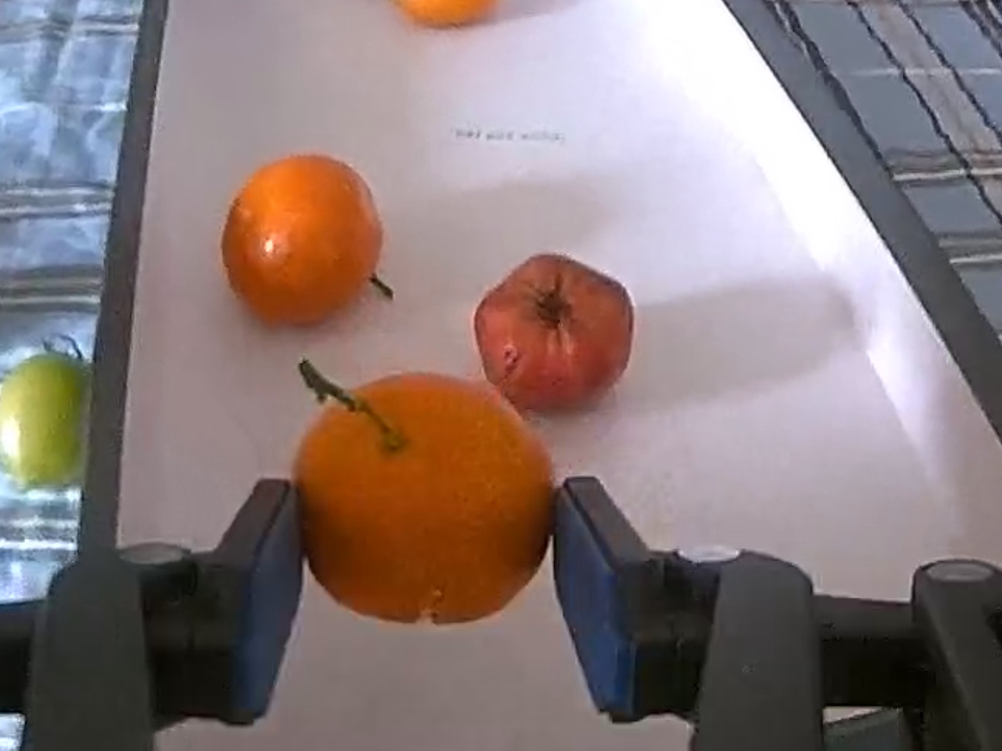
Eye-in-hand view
[request] distance camera the red fruit at pixel (552,331)
Roughly is fine. Reply in plain English.
[reply] Approximately 9 inches.
[request] With the gripper opened to 0.5 inches, will the red fruit at pixel (552,331) fit between the fingers?
[reply] Nope
